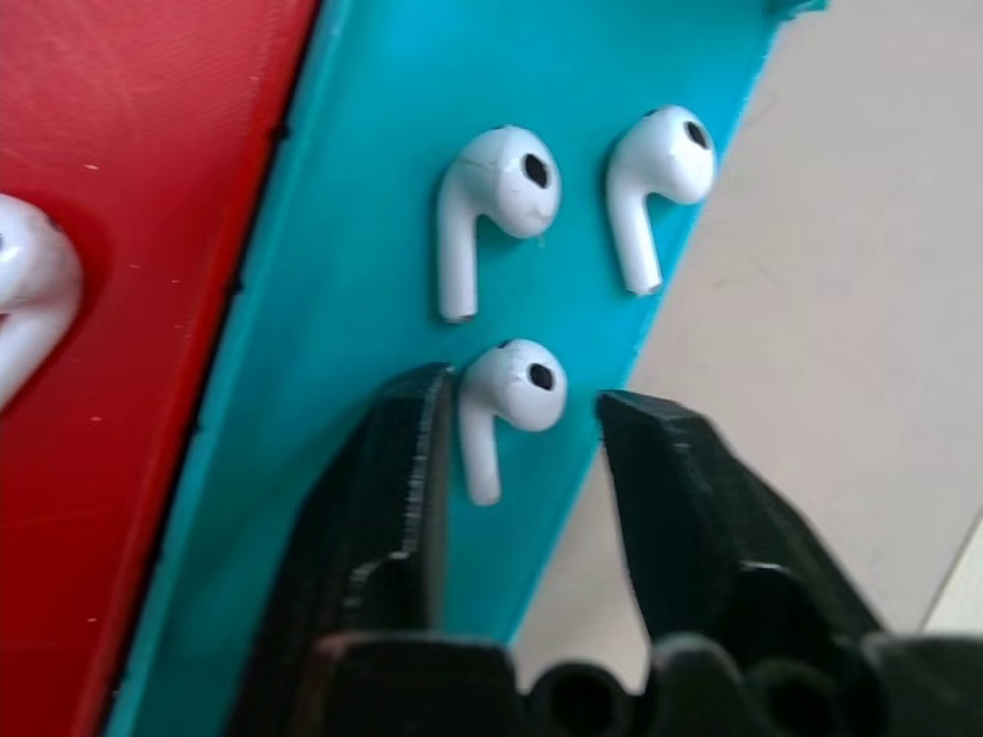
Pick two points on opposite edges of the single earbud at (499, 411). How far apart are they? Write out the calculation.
Real span ≈ 2.4 cm
Edges: (463, 459), (546, 351)
Span in the image = √((546 - 463)² + (459 - 351)²) = 136 px
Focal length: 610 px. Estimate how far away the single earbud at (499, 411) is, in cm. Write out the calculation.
Depth = focal length × real span / span in the image = 610 × 2.4 / 136 = 10.8 cm
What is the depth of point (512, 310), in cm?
10.6
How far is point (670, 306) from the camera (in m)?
0.121
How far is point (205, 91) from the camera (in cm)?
7.9
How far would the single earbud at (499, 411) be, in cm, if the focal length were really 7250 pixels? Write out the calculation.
Depth = focal length × real span / span in the image = 7250 × 2.4 / 136 = 127.9 cm
